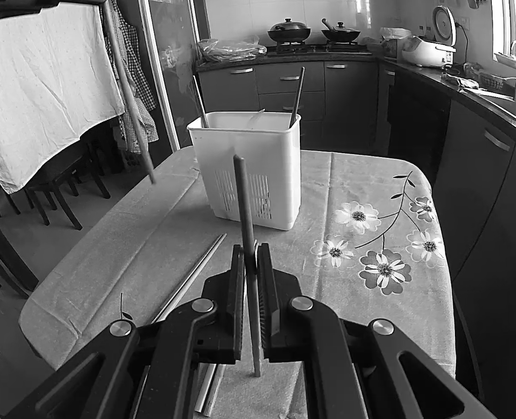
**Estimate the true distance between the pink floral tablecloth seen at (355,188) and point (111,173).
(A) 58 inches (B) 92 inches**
(B)

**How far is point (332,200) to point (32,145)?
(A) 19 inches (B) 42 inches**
(B)

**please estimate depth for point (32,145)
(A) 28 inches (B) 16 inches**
(A)

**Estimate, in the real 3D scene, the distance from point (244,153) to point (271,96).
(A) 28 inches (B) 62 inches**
(B)

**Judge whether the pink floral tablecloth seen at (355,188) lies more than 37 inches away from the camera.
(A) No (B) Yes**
(A)

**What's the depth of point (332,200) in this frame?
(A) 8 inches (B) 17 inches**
(B)

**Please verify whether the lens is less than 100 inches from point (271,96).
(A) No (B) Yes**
(B)

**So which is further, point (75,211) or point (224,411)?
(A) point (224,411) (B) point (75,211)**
(B)

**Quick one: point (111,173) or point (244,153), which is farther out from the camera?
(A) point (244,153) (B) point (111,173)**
(B)

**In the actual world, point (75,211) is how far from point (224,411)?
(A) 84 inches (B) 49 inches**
(A)

